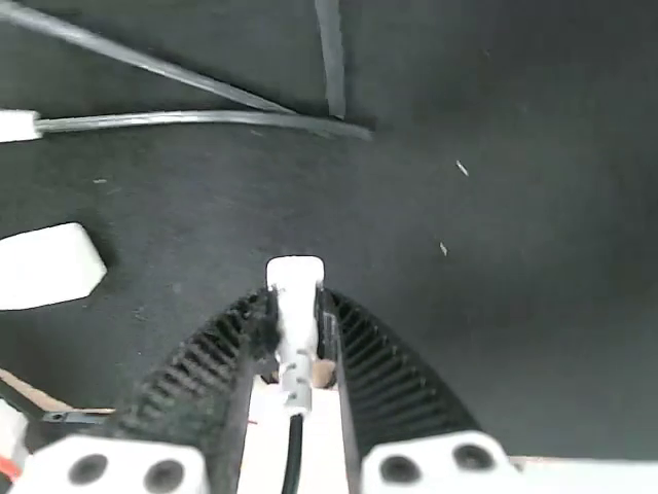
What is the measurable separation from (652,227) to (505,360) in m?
0.09

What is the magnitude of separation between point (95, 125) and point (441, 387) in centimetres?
15.9

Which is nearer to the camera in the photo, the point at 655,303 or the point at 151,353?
the point at 655,303

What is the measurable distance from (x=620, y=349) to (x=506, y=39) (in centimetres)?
15.9

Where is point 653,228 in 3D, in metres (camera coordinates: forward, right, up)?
(0.189, 0.133, 0.005)

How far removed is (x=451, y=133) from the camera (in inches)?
6.85

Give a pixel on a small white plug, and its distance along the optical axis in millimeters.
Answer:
(296, 279), 134 millimeters

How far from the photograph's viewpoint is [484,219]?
192 millimetres

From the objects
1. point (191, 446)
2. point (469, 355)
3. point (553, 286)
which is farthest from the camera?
point (469, 355)

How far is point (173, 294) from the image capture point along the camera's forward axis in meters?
0.22

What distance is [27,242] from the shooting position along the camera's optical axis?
0.674 feet

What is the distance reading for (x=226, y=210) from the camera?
0.650 feet

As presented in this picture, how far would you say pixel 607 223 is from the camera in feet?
0.62

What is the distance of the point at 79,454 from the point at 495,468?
6.7 cm

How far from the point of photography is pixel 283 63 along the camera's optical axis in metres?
0.17

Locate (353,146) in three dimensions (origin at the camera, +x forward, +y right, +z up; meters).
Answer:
(0.179, 0.012, 0.036)

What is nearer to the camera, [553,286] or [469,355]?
[553,286]

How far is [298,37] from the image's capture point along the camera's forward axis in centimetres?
16.0
